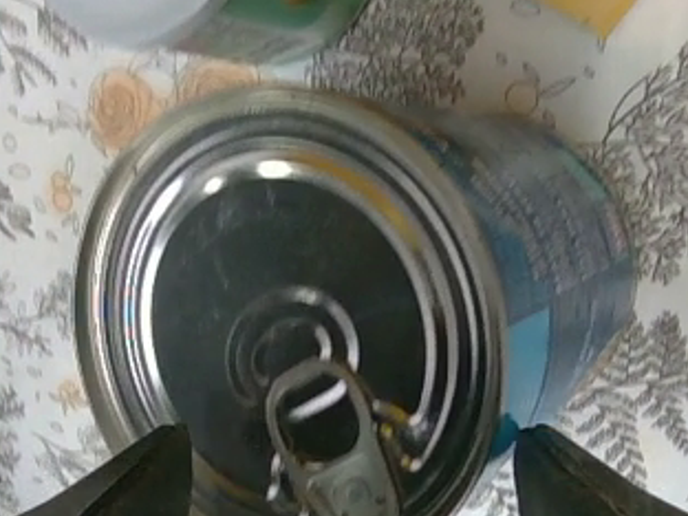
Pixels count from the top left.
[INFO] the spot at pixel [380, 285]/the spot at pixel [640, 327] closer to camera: the spot at pixel [380, 285]
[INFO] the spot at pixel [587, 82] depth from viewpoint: 22.3 cm
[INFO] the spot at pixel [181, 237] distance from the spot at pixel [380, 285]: 3.9 cm
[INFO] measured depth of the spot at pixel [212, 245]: 15.1 cm
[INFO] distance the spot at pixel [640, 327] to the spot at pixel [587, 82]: 6.4 cm
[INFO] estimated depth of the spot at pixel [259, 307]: 14.8 cm
